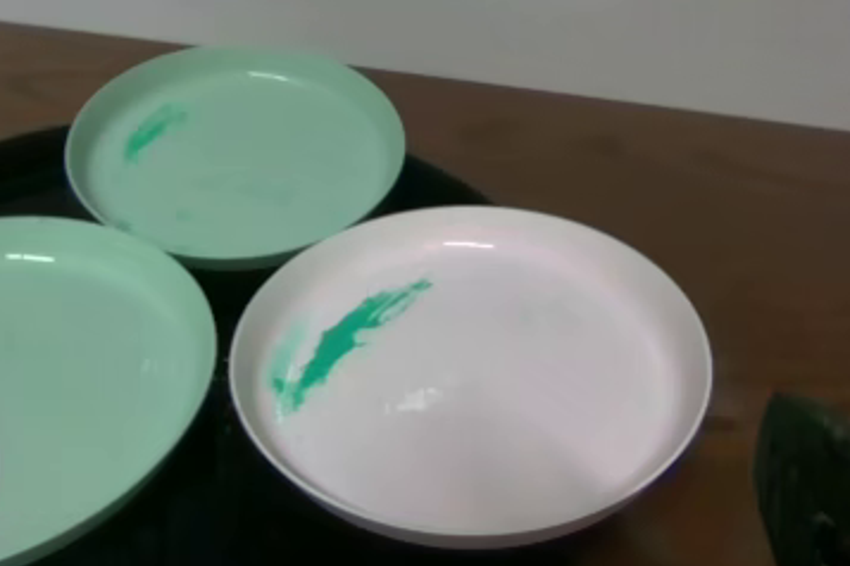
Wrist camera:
> how far is the tray at <220, 538> in front of gripper along the direction its pointing
In mm, please.
118
> Gripper-to-tray at <220, 538> alignment offset, please. In mm, please. Use signs: + is right and down.
[-49, 154]
